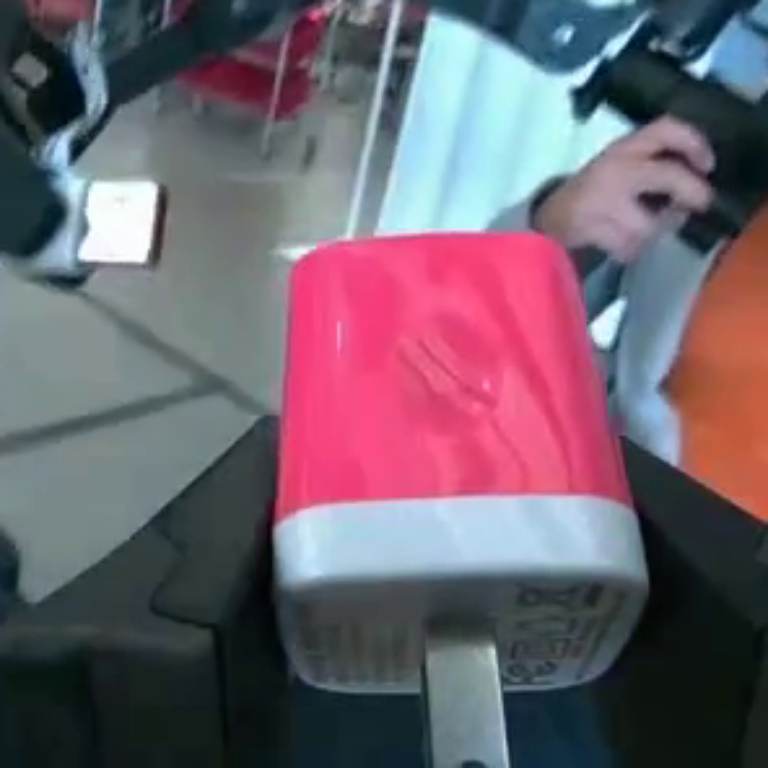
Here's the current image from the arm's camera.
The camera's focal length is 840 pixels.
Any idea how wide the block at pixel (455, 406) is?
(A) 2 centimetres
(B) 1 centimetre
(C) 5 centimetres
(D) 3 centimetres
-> (D) 3 centimetres
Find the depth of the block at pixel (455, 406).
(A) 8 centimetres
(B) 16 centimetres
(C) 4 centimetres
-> (A) 8 centimetres
